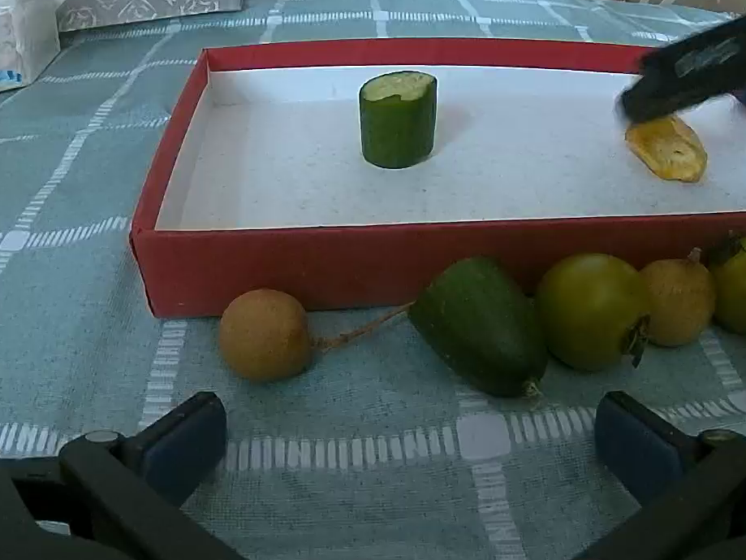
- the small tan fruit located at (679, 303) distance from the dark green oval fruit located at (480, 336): 7 cm
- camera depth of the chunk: 28 cm
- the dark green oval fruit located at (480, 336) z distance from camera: 16 cm
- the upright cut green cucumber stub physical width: 3 cm
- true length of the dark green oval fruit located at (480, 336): 4 cm
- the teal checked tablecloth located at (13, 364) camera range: 17 cm
